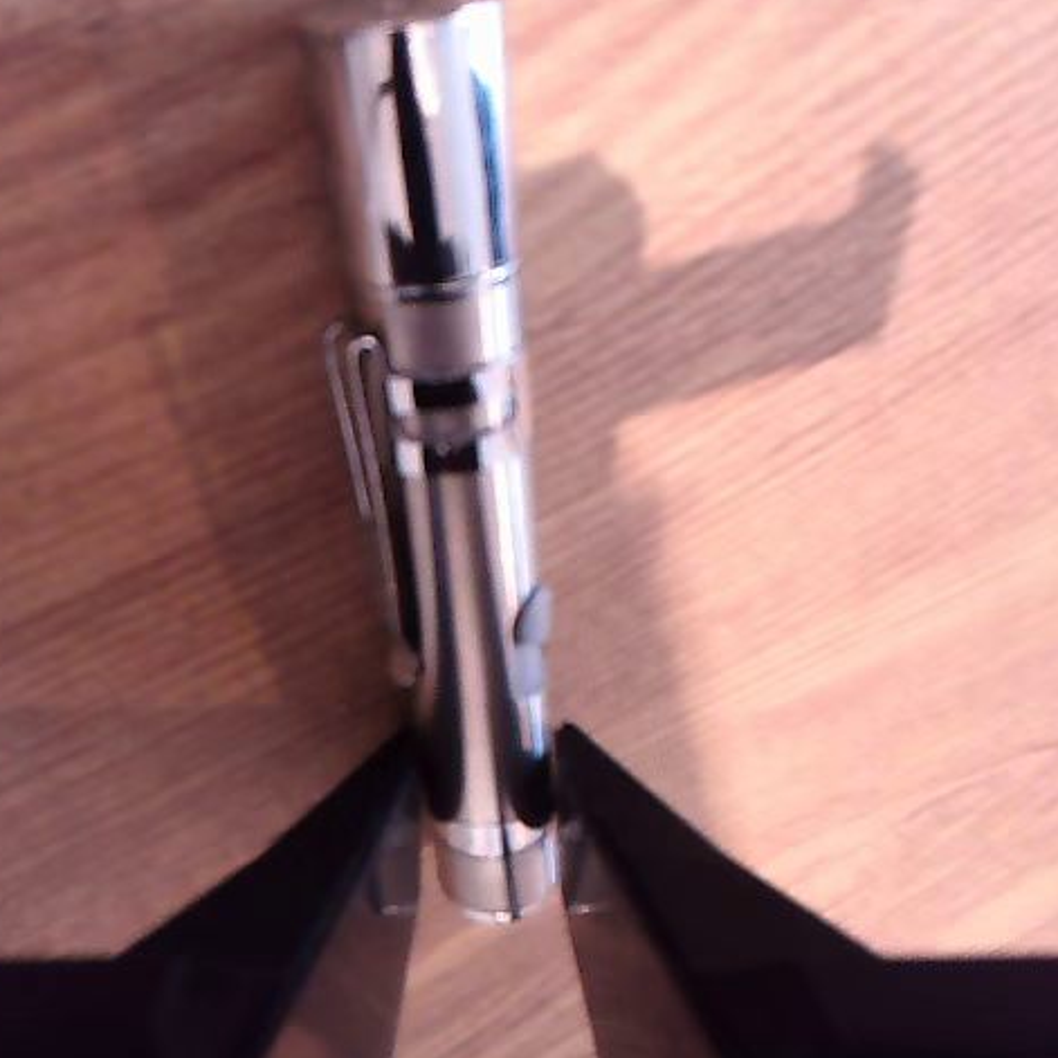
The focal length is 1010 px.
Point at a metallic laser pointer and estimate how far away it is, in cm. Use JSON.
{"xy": [412, 75], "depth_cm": 8.3}
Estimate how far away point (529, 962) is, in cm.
17.2
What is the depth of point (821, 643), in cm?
15.5
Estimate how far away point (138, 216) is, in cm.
9.6
